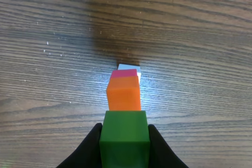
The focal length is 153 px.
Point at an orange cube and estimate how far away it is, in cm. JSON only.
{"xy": [123, 92], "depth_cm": 12.0}
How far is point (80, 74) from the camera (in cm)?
19.7
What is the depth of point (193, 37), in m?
0.177
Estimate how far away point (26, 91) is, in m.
0.208
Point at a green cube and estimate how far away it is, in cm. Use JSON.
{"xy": [123, 135], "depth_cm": 8.0}
